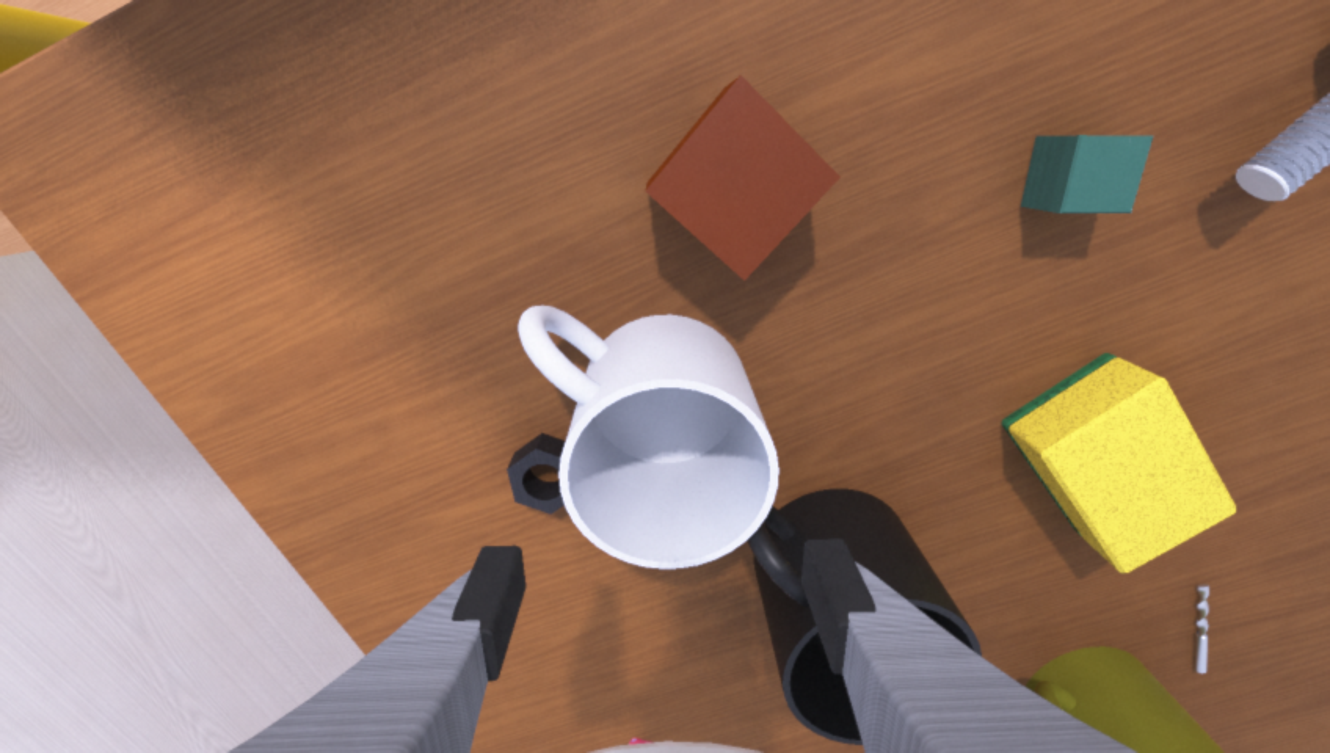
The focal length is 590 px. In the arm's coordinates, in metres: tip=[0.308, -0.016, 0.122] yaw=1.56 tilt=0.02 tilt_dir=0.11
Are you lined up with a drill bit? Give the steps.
Drill bit: at (1202, 629)
Where the gripper would land: (659, 369)
Offset right in the picture ≈ 0.315 m
Offset up in the picture ≈ -0.169 m
Picture right, in the arm's axes = (cos(yaw), sin(yaw)) = (cos(1.56), sin(1.56)) = (0.011, 1.000)
Picture up, in the arm's axes = (-sin(yaw), cos(yaw)) = (-1.000, 0.011)
Move = offset right × picture right + offset up × picture up = 0.315 × (0.011, 1.000) + (-0.169) × (-1.000, 0.011) = (0.172, 0.313) m
New position = tip + move = (0.308, -0.016) + (0.172, 0.313) = (0.480, 0.297) m
Length of the move = √(0.172² + 0.313²) = 0.357 m
Lined up (within 0.02 m)? 0.357 ≥ 0.02, so no
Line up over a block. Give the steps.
Block: at (741, 178)
Where the gripper would land: (659, 369)
Offset right in the picture ≈ 0.029 m
Offset up in the picture ≈ 0.087 m
Picture right, in the arm's axes = (cos(yaw), sin(yaw)) = (cos(1.56), sin(1.56)) = (0.011, 1.000)
Picture up, in the arm's axes = (-sin(yaw), cos(yaw)) = (-1.000, 0.011)
Move = offset right × picture right + offset up × picture up = 0.029 × (0.011, 1.000) + 0.087 × (-1.000, 0.011) = (-0.087, 0.030) m
New position = tip + move = (0.308, -0.016) + (-0.087, 0.030) = (0.221, 0.014) m
Length of the move = √((-0.087)² + 0.030²) = 0.092 m
Lined up before the move (within 0.02 m)? 0.092 ≥ 0.02, so no
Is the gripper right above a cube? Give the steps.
Cube: at (1086, 173)
Where the gripper would land: (659, 369)
Offset right in the picture ≈ 0.164 m
Offset up in the picture ≈ 0.087 m
Picture right, in the arm's axes = (cos(yaw), sin(yaw)) = (cos(1.56), sin(1.56)) = (0.011, 1.000)
Picture up, in the arm's axes = (-sin(yaw), cos(yaw)) = (-1.000, 0.011)
Move = offset right × picture right + offset up × picture up = 0.164 × (0.011, 1.000) + 0.087 × (-1.000, 0.011) = (-0.085, 0.165) m
New position = tip + move = (0.308, -0.016) + (-0.085, 0.165) = (0.223, 0.149) m
Length of the move = √((-0.085)² + 0.165²) = 0.186 m
Lined up (within 0.02 m)? 0.186 ≥ 0.02, so no
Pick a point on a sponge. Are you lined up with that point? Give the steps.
Sponge: at (1120, 461)
Where the gripper would land: (659, 369)
Offset right in the picture ≈ 0.206 m
Offset up in the picture ≈ -0.036 m
Picture right, in the arm's axes = (cos(yaw), sin(yaw)) = (cos(1.56), sin(1.56)) = (0.011, 1.000)
Picture up, in the arm's axes = (-sin(yaw), cos(yaw)) = (-1.000, 0.011)
Move = offset right × picture right + offset up × picture up = 0.206 × (0.011, 1.000) + (-0.036) × (-1.000, 0.011) = (0.038, 0.206) m
New position = tip + move = (0.308, -0.016) + (0.038, 0.206) = (0.346, 0.190) m
Length of the move = √(0.038² + 0.206²) = 0.209 m
Lined up (within 0.02 m)? 0.209 ≥ 0.02, so no
